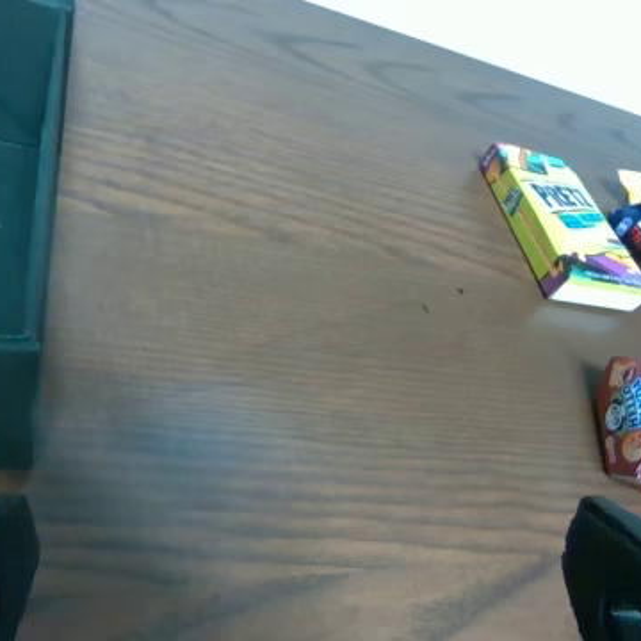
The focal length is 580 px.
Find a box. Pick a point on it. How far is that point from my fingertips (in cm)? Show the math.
Where the fingertips would meet: at (290, 527), depth ≈ 9.5 cm
Box: at (586, 273), depth ≈ 38.4 cm
Forward = object depth − fingertip depth = 38.4 − 9.5 = 28.9 cm
Right of the fingertips ≈ 19.5 cm
Down from the fingertips ≈ -6.6 cm
Distance = √(forward² + right² + down²) = √(28.9² + 19.5² + (-6.6)²) = 35.5 cm
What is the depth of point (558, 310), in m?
0.394
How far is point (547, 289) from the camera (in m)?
0.395
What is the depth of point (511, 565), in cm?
25.7
